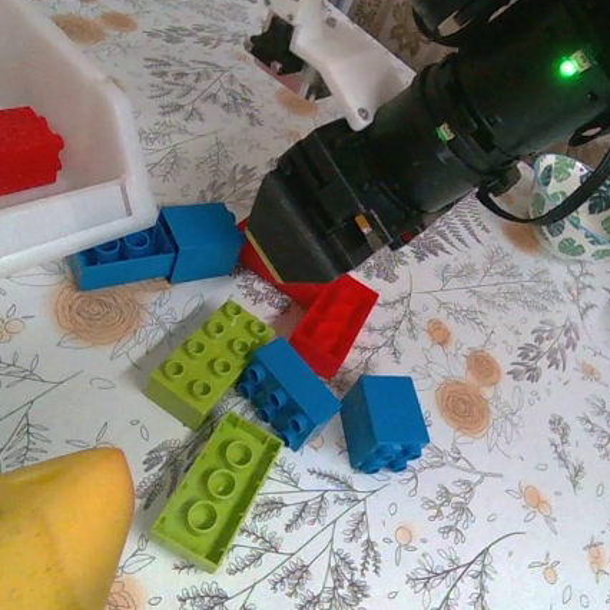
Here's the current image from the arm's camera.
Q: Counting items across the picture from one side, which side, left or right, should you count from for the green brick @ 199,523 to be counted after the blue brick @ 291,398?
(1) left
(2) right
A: (2) right
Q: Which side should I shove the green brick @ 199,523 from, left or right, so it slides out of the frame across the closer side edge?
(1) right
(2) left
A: (1) right
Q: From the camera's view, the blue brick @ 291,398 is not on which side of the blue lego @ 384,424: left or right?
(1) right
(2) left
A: (1) right
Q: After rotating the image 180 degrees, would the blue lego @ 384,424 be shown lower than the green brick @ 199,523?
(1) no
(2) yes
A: (2) yes
